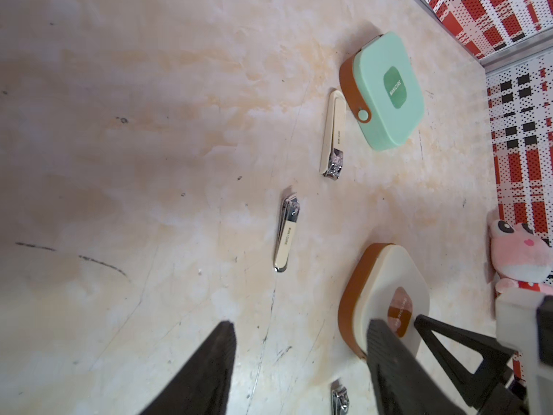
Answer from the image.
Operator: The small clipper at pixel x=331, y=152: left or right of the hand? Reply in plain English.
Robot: Pretty sure it's right.
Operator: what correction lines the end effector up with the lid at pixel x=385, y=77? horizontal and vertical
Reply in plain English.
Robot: Needs 9.2 cm right and 7.5 cm up to point at the lid at pixel x=385, y=77.
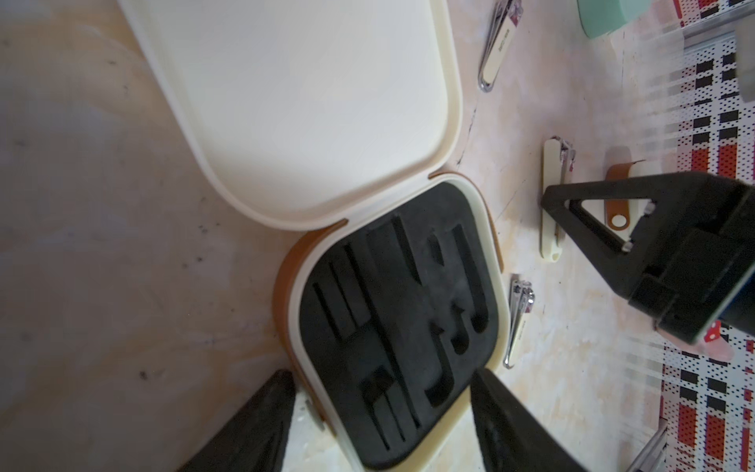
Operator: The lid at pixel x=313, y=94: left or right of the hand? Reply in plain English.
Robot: Pretty sure it's left.
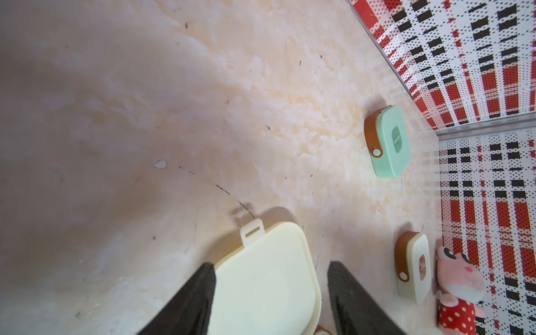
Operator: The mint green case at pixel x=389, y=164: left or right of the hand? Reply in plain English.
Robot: Pretty sure it's right.
